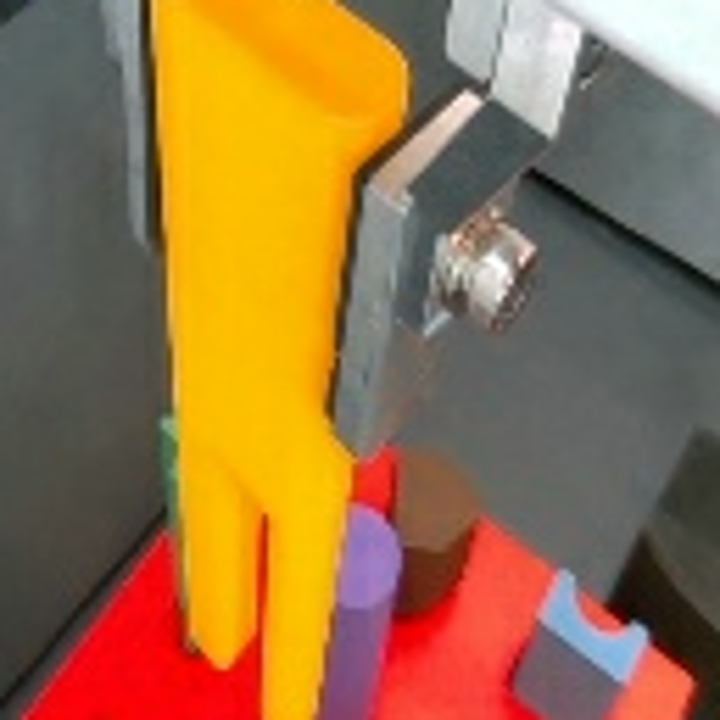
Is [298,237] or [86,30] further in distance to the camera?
[86,30]

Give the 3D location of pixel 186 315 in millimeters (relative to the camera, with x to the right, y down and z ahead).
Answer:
(-32, -6, 161)

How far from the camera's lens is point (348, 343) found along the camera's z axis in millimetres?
132

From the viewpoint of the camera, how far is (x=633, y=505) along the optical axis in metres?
0.52

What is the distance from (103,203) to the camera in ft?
1.52

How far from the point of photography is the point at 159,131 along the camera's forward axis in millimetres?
141

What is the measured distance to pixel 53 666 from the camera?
0.43 meters

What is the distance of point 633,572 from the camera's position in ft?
1.43

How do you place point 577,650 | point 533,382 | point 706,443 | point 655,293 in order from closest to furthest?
point 577,650, point 706,443, point 533,382, point 655,293

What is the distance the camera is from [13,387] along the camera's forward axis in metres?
0.42

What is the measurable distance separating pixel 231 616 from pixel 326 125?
13.5 centimetres

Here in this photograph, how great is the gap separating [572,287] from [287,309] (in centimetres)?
49.3

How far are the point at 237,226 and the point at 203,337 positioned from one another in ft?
0.10

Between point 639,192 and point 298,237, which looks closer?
point 298,237

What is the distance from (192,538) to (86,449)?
26.0 cm

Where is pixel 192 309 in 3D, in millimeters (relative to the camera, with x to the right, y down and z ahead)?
(-31, -7, 160)

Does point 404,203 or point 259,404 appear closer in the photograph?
point 404,203

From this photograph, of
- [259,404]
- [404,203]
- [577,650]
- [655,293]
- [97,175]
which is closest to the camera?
[404,203]

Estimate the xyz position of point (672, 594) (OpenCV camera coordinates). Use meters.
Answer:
(0.143, 0.082, 0.425)

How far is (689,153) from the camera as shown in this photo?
621mm

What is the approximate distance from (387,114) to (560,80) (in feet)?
0.07

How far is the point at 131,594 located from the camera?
40.1cm

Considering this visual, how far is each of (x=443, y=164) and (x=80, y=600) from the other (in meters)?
0.38
